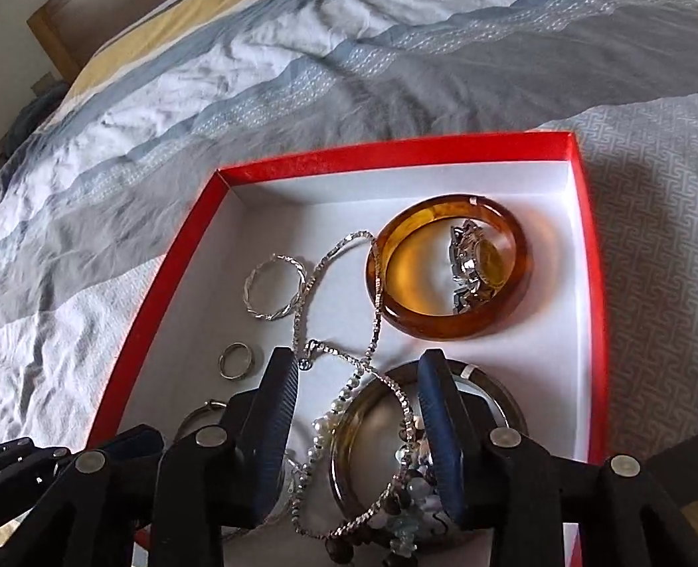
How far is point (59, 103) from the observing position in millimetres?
1413

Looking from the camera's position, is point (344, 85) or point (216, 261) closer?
point (216, 261)

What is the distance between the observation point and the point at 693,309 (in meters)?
0.120

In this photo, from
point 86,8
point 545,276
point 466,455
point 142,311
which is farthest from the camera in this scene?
point 86,8

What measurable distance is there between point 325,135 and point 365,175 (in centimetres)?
9.3

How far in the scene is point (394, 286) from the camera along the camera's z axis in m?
0.185

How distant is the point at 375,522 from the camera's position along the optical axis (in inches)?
4.93

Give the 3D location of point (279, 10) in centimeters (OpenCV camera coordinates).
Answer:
(-14.2, -53.3, 66.9)

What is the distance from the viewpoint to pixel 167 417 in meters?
0.194

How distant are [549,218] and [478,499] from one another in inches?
5.75

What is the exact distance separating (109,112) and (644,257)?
3.055ft

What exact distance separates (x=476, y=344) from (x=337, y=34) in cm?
42.6

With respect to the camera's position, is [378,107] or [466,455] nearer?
[466,455]

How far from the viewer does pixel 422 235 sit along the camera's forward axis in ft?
0.649

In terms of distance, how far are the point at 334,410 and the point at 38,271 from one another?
407 millimetres

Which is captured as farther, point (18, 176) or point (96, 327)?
point (18, 176)

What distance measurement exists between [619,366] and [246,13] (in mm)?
990

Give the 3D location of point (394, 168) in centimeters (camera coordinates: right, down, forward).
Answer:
(2.3, -5.8, 20.1)

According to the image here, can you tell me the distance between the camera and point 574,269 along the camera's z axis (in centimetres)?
15.7

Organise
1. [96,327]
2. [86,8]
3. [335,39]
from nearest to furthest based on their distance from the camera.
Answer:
[96,327], [335,39], [86,8]

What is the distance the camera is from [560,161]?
16.6cm

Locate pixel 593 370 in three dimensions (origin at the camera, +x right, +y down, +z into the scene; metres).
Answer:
(0.079, 0.029, 0.114)

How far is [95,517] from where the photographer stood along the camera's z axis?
0.054 metres
